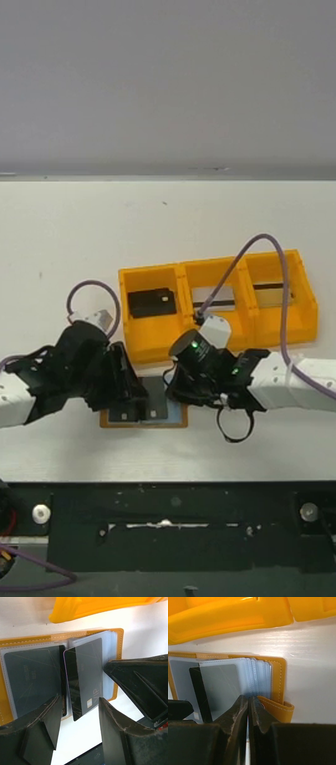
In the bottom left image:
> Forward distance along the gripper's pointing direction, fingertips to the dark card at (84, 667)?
around 1.6 inches
